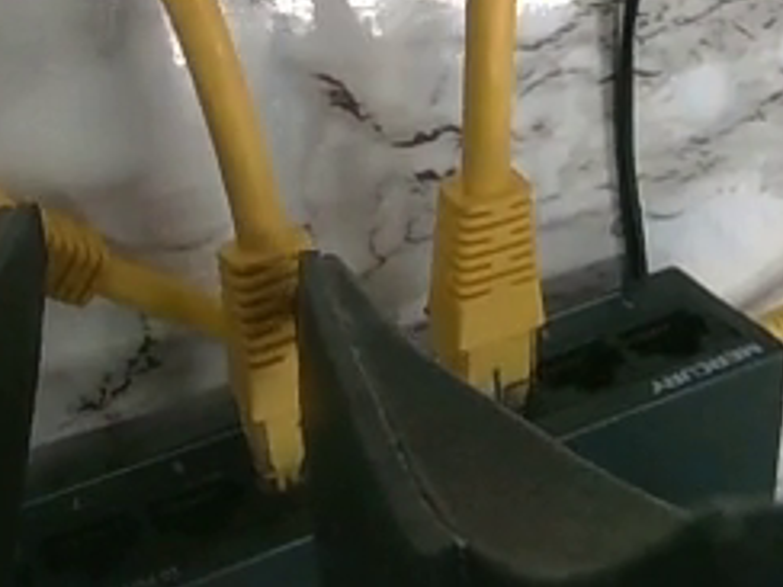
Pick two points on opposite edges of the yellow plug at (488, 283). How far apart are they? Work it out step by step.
Physical size: about 1.3 cm
Edges: (434, 289), (536, 278)
Size in the image = sqrt((536 - 434)^2 + (289 - 278)^2) = 103 px
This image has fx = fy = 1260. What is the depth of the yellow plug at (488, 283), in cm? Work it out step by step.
Distance from the camera = focal length * physical size / size in the image = 1260 * 1.3 / 103 = 15.9 cm
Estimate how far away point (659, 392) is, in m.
0.171
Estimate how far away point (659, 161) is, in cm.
19.8
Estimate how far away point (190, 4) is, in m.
0.140
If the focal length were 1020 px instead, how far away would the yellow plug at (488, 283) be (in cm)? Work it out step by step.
Distance from the camera = focal length * physical size / size in the image = 1020 * 1.3 / 103 = 12.9 cm
